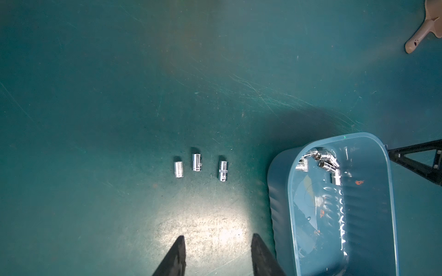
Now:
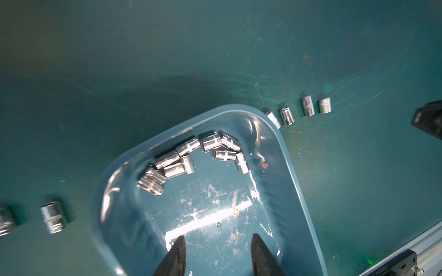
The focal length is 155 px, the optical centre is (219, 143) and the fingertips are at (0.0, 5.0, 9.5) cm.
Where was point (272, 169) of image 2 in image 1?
[367, 186]
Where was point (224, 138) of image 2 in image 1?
[332, 155]
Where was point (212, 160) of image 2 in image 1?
[317, 168]
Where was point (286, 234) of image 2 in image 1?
[358, 244]
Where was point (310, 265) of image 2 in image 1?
[382, 272]
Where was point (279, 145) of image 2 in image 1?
[386, 167]
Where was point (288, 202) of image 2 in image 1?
[375, 215]
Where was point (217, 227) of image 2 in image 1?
[307, 220]
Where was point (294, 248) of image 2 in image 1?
[365, 256]
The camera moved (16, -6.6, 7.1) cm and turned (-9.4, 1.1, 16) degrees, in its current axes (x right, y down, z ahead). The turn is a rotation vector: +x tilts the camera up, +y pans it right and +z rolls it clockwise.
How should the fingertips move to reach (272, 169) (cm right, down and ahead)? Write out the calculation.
Match in image 1: (367, 186)
Lens distortion: small
With the camera's turn undone = (367, 186) rotated by (9.4, -1.1, -16) degrees = (362, 119)
Parallax in x = 362 - 272 = 90 px
Pixels from centre = 362 - 219 = 143 px
Depth = (focal length * move right - pixels from centre * move ahead) / parallax = (155 * 16 - 143 * 7.1) / 90 = (2480 - 1015.3) / 90 = 1464.7 / 90 = 16.3 cm
Right of the camera = (x - centre x) * depth / focal length = (272 - 219) * 16.3 / 155 = 5.6 cm
Down from the camera = (y - centre y) * depth / focal length = (169 - 143) * 16.3 / 155 = 2.7 cm
From the fingertips = (right, down, depth) - fingertips = (5.6, 2.7, 16.3) - (0.0, 5.0, 9.5) = (5.6, -2.3, 6.8) cm
If I closed now, would that point be between the fingertips? no
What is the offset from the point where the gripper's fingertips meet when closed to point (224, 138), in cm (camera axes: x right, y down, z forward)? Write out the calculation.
Match in image 1: (332, 155)
Lens distortion: small
With the camera's turn undone = (332, 155) rotated by (9.4, -1.1, -16) degrees = (325, 98)
Parallax in x = 325 - 224 = 101 px
Pixels from centre = 325 - 219 = 106 px
Depth = (focal length * move right - pixels from centre * move ahead) / parallax = (155 * 16 - 106 * 7.1) / 101 = (2480 - 752.6) / 101 = 1727.4 / 101 = 17.1 cm
Right of the camera = (x - centre x) * depth / focal length = (224 - 219) * 17.1 / 155 = 0.6 cm
Down from the camera = (y - centre y) * depth / focal length = (138 - 143) * 17.1 / 155 = -0.6 cm
From the fingertips = (right, down, depth) - fingertips = (0.6, -0.6, 17.1) - (0.0, 5.0, 9.5) = (0.6, -5.6, 7.6) cm
If I closed now, would that point be between the fingertips? no
